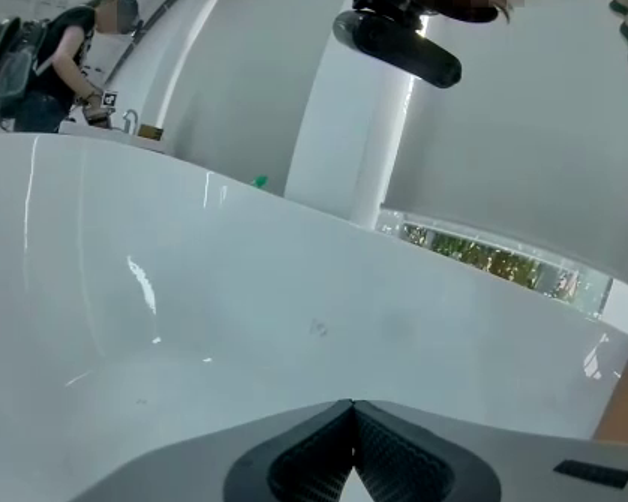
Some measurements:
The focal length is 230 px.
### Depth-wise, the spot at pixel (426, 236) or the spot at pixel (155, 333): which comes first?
The spot at pixel (155, 333).

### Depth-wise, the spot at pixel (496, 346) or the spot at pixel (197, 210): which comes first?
The spot at pixel (496, 346).

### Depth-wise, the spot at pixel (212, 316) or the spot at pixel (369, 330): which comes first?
The spot at pixel (369, 330).

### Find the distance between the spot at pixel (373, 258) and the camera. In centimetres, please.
39.1 cm.

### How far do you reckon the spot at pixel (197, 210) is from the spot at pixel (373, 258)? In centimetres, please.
53.1 cm.

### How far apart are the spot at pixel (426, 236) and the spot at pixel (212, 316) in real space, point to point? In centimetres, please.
66.8 cm.

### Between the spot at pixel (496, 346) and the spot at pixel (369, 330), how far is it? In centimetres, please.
21.4 cm.

